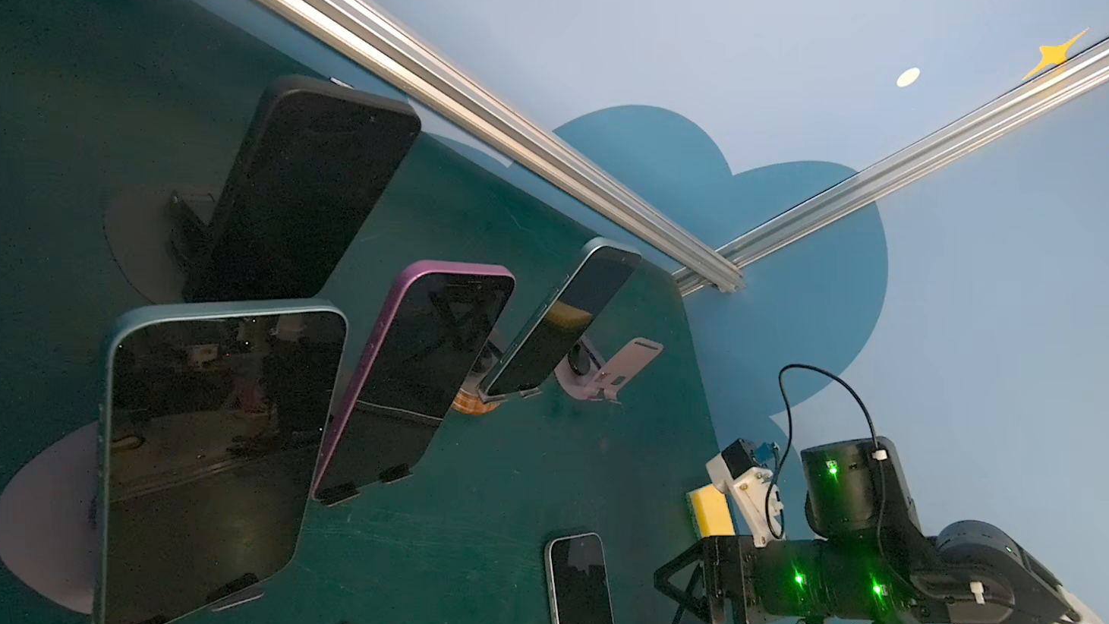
Q1. In standard image coordinates, where y grows downward, which of the black phone at 326,145 or the teal phone at 219,373 has the larger y value? Format: JSON
A1. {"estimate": "the teal phone"}

Q2. Sweeping your eyes across this photo in one direction, from which side, right or left, should you start so that the black phone at 326,145 is seen before the yellow sponge at 701,509? Format: JSON
A2. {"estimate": "left"}

Q3. In a horizontally flipped copy of this image, which side of the yellow sponge at 701,509 would the purple phone at 447,300 be on, right or left? Format: JSON
A3. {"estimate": "right"}

Q4. Suppose the photo fades out column by column, beginning on the left. Is the teal phone at 219,373 gone before the middle of the picture? Format: JSON
A4. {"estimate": "yes"}

Q5. Which of the purple phone at 447,300 or the teal phone at 219,373 does not have the other one to its left, from the camera's view? Format: JSON
A5. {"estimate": "the teal phone"}

